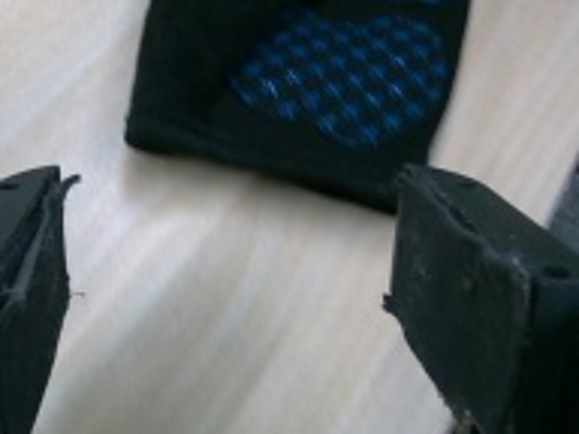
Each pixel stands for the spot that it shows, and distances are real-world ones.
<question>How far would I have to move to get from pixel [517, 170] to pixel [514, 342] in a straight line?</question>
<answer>The vector from pixel [517, 170] to pixel [514, 342] has a length of 10.3 centimetres.</answer>
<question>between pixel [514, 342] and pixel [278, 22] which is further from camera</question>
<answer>Ranking pixel [514, 342] and pixel [278, 22] by depth, the farther comes out as pixel [278, 22].</answer>
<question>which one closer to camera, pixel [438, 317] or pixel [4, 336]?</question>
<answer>Between pixel [438, 317] and pixel [4, 336], the one more in the foreground is pixel [4, 336].</answer>
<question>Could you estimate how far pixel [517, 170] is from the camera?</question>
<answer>The distance from the camera to pixel [517, 170] is 17.1 centimetres.</answer>
